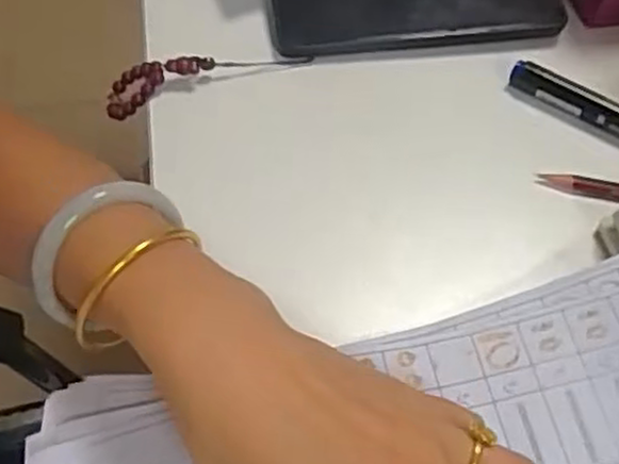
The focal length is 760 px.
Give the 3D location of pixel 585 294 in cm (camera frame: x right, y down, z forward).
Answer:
(11.9, 2.7, 32.9)

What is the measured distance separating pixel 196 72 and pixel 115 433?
0.200 metres

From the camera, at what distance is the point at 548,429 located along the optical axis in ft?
1.004

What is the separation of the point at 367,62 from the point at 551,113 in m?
0.105

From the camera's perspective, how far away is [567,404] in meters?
0.309

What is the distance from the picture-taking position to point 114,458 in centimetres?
29.7

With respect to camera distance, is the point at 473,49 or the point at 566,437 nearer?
the point at 566,437

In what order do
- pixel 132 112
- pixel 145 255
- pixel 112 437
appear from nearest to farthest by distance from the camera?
pixel 145 255 → pixel 112 437 → pixel 132 112

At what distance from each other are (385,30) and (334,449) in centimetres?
26.2

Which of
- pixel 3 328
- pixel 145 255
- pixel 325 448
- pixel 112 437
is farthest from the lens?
pixel 3 328

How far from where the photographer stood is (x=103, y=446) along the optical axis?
29.9cm

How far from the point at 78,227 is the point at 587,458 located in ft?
0.711

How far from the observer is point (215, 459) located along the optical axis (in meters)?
0.243

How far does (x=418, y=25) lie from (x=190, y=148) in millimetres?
147

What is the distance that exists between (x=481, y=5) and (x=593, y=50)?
0.233 ft

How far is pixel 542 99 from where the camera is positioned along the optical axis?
1.341ft

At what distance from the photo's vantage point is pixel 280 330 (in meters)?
0.262

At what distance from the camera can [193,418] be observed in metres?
0.244

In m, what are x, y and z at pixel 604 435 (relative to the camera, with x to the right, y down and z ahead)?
(0.116, 0.080, 0.300)

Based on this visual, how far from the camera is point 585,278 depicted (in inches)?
13.12

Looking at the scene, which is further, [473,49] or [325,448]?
[473,49]

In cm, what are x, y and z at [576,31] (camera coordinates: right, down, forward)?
(15.6, -11.7, 44.2)

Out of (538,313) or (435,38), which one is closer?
(538,313)
